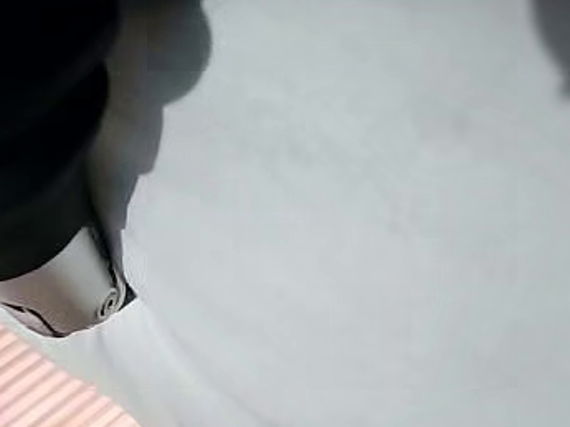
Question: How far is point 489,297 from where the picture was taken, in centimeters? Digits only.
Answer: 7.7

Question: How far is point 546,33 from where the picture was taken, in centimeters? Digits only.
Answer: 6.7

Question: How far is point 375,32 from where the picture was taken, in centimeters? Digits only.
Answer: 7.2

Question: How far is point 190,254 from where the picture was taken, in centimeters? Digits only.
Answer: 7.9

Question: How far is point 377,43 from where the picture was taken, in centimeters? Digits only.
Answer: 7.2

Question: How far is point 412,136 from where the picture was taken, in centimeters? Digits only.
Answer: 7.3

